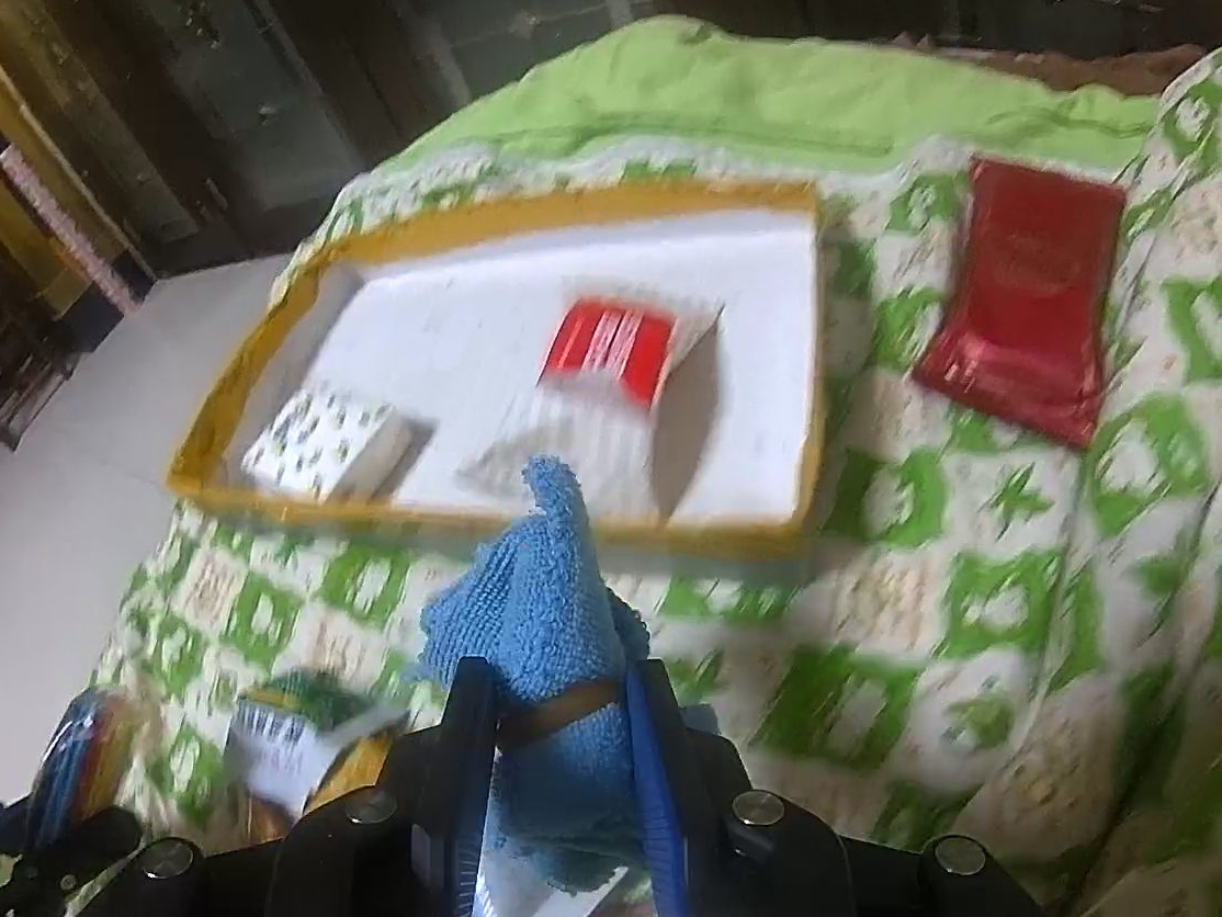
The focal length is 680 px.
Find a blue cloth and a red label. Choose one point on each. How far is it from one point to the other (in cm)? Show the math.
Blue cloth: at (536, 608), depth: about 11.9 cm
Red label: at (615, 340), depth: about 24.4 cm
Gap in the image plane: about 8.3 cm
Depth gap = 24.4 - 11.9 = 12.5 cm
Total distance = sqrt(gap in the image plane^2 + depth gap^2) = sqrt(8.3^2 + 12.5^2) = 15.0 cm
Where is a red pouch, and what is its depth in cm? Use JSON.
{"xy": [1017, 340], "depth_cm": 20.4}
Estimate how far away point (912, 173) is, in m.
0.272
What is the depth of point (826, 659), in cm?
19.2
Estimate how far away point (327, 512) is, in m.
0.239
